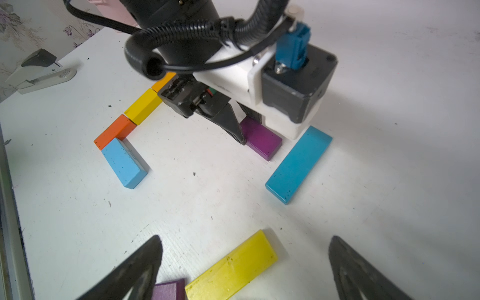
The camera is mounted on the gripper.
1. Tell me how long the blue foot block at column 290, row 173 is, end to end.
Approx. 90 mm.
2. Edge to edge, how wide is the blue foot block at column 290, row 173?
Approx. 29 mm.
